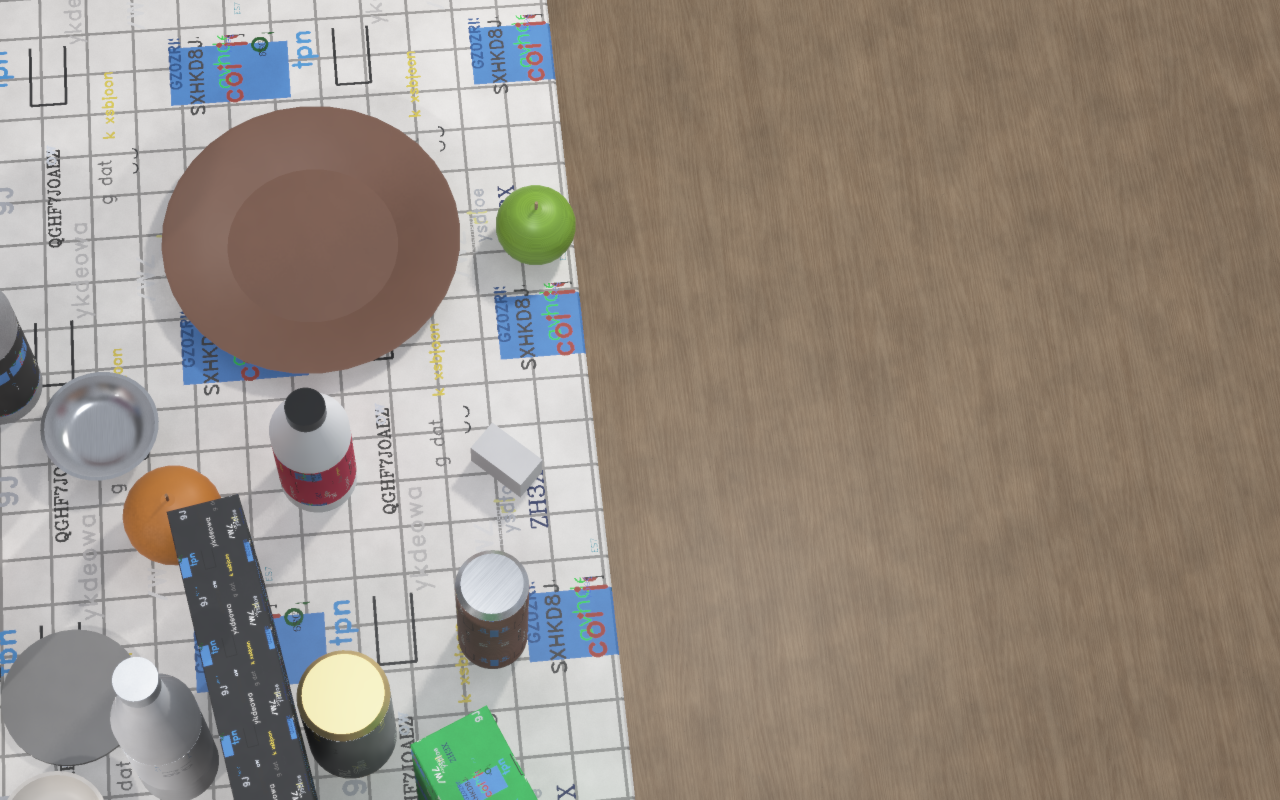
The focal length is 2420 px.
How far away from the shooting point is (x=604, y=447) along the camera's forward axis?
9.532ft

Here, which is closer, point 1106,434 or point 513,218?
point 513,218

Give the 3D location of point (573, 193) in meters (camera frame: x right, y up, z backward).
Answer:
(-0.083, 0.258, -3.031)

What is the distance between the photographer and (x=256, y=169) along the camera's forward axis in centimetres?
198.2

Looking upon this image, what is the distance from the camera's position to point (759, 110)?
10.136ft

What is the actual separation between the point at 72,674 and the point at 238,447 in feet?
0.714

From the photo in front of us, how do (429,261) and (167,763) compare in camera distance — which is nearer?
(167,763)

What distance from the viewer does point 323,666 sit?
5.614ft

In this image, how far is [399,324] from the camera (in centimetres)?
192.9

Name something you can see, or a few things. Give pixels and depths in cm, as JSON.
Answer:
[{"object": "coaster", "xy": [63, 697], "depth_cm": 181.3}, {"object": "can", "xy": [492, 609], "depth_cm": 172.1}]

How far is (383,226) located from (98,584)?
1.213 ft

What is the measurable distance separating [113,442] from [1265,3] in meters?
1.876

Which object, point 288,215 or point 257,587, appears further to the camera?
point 288,215

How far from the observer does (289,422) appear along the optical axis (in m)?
1.760

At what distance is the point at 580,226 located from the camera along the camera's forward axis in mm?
3014

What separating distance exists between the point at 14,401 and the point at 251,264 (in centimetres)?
22.0

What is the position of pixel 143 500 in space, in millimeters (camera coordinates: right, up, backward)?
(-371, -75, -1809)

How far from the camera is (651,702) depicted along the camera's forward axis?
9.154ft
